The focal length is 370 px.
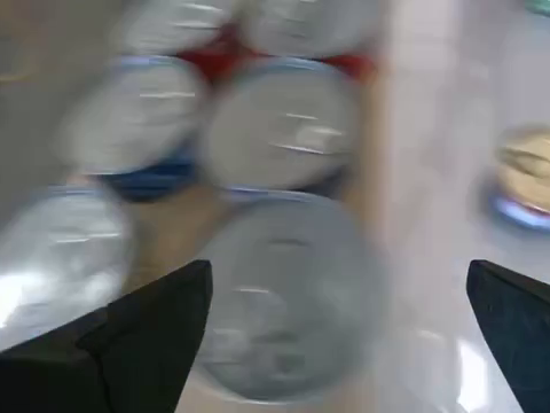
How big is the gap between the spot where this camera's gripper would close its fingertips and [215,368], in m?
0.067

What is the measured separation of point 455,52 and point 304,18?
0.910ft

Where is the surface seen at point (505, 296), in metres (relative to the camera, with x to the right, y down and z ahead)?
(0.056, 0.022, 0.084)

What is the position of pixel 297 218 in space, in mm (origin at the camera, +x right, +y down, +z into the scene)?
(10, 5, 164)

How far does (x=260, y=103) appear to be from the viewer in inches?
7.77

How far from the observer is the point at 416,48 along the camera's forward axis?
1.395 feet

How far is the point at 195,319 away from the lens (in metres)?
0.096

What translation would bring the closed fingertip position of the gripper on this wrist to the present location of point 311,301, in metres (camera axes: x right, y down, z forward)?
(-0.005, 0.017, 0.038)

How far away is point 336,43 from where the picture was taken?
205mm

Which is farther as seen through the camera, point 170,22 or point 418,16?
point 418,16

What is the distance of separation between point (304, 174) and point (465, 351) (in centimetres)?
21.1

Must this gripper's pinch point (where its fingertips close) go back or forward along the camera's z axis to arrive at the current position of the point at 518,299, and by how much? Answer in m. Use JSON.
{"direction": "back", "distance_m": 0.028}

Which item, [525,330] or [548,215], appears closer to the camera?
[525,330]

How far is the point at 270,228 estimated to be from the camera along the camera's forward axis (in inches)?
6.47

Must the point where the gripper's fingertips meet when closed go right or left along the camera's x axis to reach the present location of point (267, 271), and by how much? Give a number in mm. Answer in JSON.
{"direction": "left", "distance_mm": 23}

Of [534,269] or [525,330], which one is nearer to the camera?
[525,330]

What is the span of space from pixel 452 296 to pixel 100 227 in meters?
0.263

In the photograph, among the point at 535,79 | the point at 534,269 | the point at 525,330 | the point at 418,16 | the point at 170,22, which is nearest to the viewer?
the point at 525,330

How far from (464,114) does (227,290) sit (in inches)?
13.11

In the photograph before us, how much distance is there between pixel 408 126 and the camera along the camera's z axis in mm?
379

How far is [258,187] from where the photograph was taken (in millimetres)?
176

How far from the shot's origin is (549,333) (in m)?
0.071

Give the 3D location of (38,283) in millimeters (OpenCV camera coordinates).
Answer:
(-108, 35, 178)

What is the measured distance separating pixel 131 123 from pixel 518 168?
29.0 centimetres

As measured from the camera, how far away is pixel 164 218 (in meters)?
0.212

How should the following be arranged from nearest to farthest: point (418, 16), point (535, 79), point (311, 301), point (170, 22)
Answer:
1. point (311, 301)
2. point (170, 22)
3. point (535, 79)
4. point (418, 16)

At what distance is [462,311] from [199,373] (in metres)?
0.233
